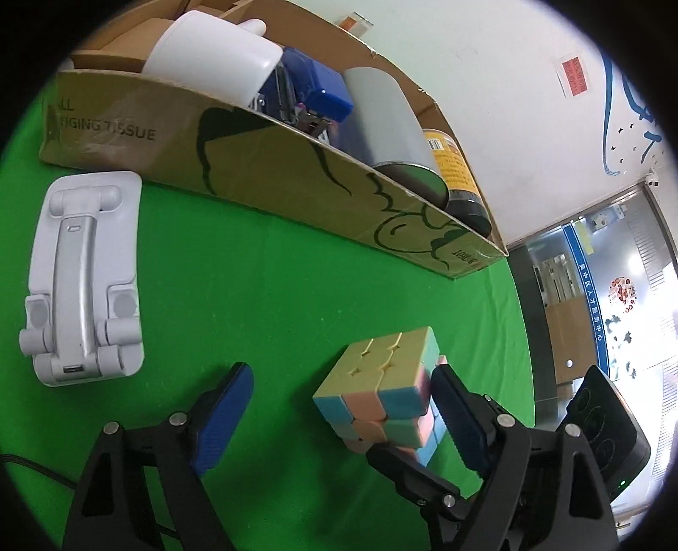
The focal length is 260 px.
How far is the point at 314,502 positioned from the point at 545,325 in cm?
252.4

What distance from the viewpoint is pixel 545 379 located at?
5.652 ft

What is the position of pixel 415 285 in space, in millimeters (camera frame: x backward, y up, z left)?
(-257, 8, -77)

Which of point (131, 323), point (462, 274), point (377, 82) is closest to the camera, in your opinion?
point (131, 323)

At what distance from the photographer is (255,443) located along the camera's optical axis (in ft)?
0.39

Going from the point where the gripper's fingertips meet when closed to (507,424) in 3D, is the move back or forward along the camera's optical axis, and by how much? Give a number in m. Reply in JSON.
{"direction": "back", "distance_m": 0.065}

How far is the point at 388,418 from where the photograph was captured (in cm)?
11.7

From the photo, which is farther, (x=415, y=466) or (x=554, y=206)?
(x=554, y=206)

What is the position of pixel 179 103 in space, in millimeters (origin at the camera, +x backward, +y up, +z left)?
(-70, 78, 66)

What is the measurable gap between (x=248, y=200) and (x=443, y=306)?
23.5cm

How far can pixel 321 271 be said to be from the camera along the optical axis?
182 millimetres

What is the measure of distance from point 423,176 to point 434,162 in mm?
21

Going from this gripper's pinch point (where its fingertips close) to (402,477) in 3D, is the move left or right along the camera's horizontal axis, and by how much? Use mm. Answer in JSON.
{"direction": "right", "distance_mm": 33}

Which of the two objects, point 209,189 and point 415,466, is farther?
point 209,189

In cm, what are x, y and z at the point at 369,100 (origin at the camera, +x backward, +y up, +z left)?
(-16.7, 15.5, -2.3)

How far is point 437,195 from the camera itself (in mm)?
166

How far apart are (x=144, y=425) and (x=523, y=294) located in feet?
8.76

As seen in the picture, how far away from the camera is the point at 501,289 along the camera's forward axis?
0.48 meters

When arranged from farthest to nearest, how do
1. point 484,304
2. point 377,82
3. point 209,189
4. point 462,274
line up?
point 484,304 → point 462,274 → point 377,82 → point 209,189

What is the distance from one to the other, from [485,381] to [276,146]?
0.38 meters

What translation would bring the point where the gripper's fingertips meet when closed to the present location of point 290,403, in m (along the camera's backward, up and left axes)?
(-0.010, -0.030, 0.029)

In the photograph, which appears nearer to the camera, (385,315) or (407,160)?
(407,160)

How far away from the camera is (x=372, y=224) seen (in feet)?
0.60

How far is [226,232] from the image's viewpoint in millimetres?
143

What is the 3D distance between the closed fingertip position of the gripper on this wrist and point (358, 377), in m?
0.01

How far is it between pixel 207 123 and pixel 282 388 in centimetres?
14.2

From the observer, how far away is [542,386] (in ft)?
5.69
